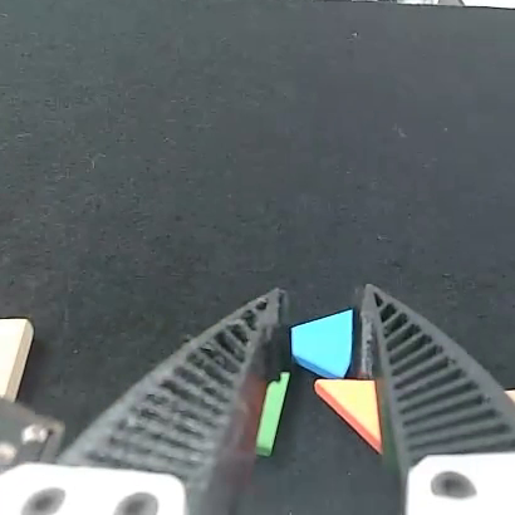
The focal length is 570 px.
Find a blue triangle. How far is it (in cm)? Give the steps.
Position in the image: (320, 346)
Endpoints: (323, 317), (323, 377)
Apparent size = 377 − 317 = 60 px
Real size ≈ 2.2 cm
Distance = focal length × real size / apparent size = 570 × 2.2 / 60 = 20.9 cm
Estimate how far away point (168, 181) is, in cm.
28.3
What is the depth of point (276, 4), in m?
0.412
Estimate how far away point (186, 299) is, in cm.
23.5
